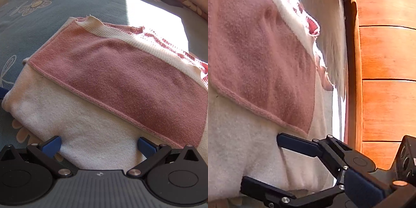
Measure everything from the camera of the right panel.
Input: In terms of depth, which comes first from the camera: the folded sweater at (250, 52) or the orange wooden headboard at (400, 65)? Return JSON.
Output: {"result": "folded sweater"}
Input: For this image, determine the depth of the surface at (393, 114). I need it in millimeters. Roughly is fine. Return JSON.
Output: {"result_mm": 1064}
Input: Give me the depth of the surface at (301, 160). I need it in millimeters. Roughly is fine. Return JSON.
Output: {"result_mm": 386}
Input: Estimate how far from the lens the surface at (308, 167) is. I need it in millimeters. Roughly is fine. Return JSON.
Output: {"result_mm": 425}
